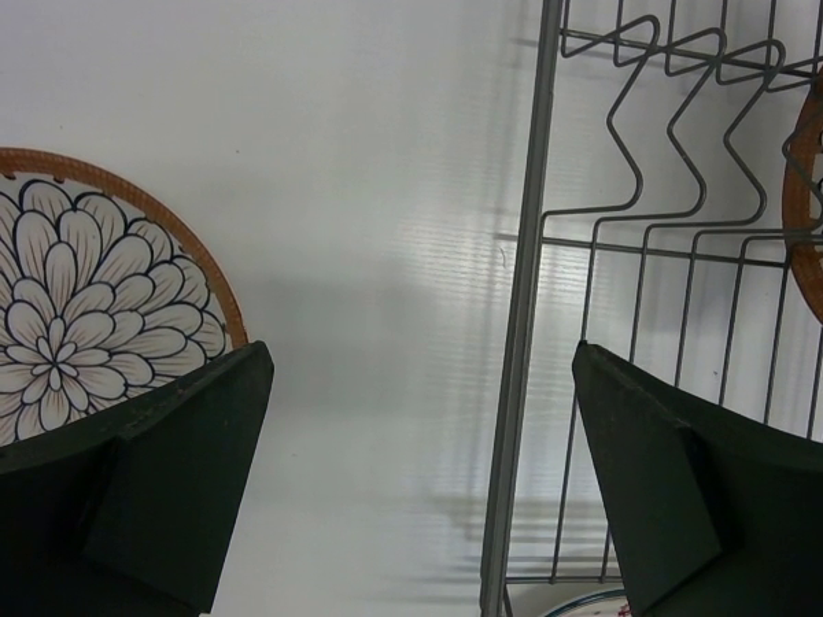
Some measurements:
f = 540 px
The axial distance from the jaws to the scale-patterned plate at (x=117, y=302) is 87 millimetres.
Relative to my fingers, the dish rack at (x=678, y=273) is on my right.
Laterally, the scale-patterned plate at (x=117, y=302) lies away from the gripper tips by 157 millimetres to the left.
Along the gripper's pointing direction, the dish rack at (x=678, y=273) lies ahead of the fingertips by 130 millimetres.
